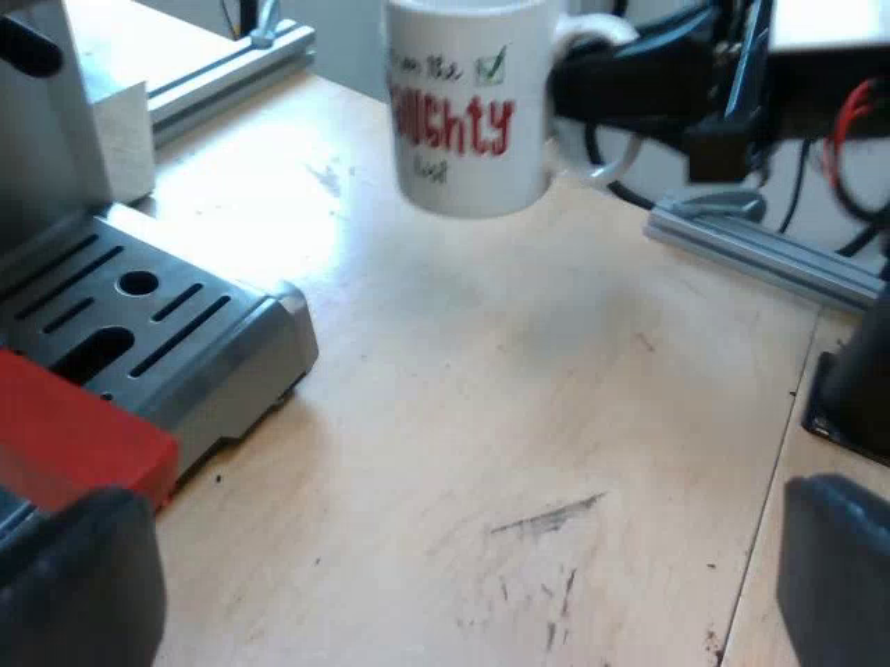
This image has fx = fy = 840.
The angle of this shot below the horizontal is 41 degrees.
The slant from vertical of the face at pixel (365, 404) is 90 degrees.
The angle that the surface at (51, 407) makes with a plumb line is 88 degrees.
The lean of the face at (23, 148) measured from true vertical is 1 degree.
